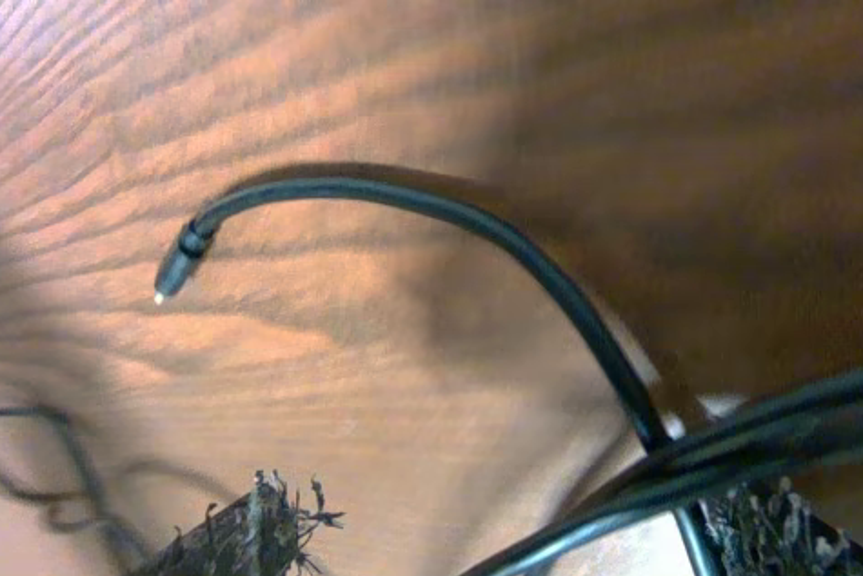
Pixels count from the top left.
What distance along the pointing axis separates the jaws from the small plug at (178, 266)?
8.6 centimetres

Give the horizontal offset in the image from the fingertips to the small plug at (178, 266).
Left by 9.1 centimetres

